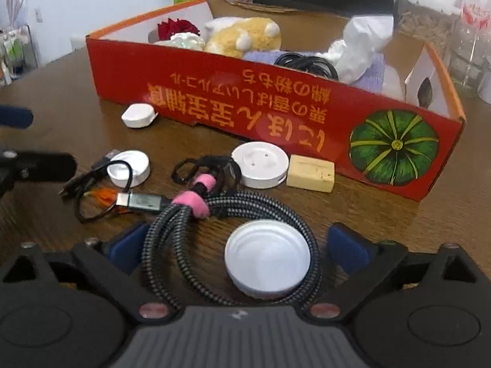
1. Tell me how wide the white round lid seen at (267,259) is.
4.1 cm
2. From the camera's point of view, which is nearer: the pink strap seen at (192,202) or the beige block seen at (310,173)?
The pink strap
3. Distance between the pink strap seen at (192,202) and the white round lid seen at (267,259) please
4.8 cm
